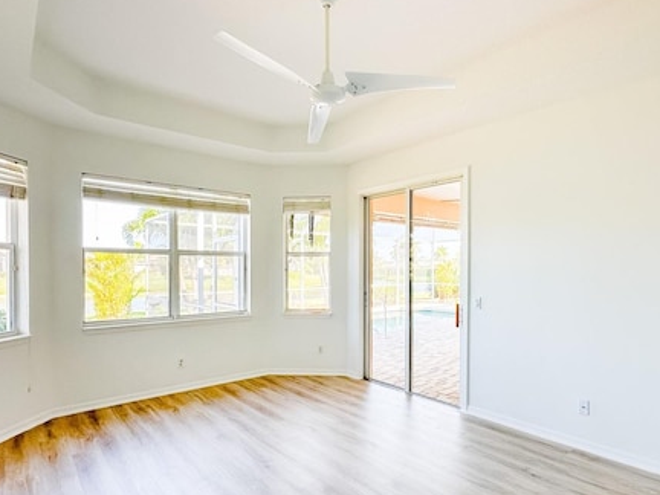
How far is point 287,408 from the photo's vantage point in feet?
13.1

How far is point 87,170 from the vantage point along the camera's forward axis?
415cm

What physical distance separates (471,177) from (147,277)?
342 cm

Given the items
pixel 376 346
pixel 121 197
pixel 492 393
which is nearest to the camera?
pixel 492 393

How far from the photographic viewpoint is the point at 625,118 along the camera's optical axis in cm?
296

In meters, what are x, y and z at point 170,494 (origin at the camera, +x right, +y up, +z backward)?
(-0.95, -1.48, -2.52)

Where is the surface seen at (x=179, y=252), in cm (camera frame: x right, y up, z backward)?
(-163, -7, -474)

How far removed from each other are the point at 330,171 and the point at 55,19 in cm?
306

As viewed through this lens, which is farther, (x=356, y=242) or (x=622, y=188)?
(x=356, y=242)

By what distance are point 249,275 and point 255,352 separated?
942mm

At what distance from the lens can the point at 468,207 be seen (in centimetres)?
396

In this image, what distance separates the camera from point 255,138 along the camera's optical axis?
4.77 meters

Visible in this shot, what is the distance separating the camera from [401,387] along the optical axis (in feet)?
15.3

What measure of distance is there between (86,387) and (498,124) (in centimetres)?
451

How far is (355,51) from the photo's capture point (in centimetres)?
318

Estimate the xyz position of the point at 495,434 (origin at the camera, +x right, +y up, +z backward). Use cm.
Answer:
(136, -154, -336)

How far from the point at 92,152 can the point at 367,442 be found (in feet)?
11.9

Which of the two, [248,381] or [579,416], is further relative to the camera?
[248,381]

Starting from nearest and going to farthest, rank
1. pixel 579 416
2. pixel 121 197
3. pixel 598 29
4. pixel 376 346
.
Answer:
1. pixel 598 29
2. pixel 579 416
3. pixel 121 197
4. pixel 376 346

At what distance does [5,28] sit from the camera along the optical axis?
2.44 metres

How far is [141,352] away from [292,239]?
212cm

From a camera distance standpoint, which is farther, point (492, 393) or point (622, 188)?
point (492, 393)

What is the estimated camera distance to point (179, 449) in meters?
3.14
